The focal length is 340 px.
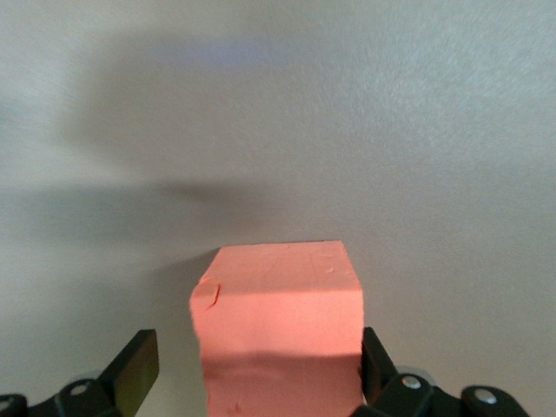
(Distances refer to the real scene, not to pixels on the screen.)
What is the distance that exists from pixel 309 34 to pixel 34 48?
133 mm

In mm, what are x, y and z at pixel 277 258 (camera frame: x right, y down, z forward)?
(-1, 22, 155)

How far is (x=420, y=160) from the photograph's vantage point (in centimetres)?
16.6

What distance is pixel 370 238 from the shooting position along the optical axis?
175mm

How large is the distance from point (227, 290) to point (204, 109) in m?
0.09

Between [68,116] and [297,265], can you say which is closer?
[297,265]

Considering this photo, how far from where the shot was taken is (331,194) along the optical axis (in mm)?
171

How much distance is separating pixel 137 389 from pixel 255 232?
87 millimetres

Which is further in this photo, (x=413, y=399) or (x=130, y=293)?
(x=130, y=293)

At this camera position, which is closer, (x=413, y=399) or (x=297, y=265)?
(x=413, y=399)

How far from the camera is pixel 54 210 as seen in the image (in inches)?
7.01

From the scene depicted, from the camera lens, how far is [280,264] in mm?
146

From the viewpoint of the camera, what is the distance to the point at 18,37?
6.32 inches

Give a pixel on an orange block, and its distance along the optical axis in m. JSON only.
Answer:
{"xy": [279, 305], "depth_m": 0.120}

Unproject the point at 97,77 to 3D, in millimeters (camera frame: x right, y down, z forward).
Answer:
(-89, -65, 163)

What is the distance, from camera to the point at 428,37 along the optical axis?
154 millimetres

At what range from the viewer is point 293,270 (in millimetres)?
138

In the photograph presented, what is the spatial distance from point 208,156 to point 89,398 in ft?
0.37
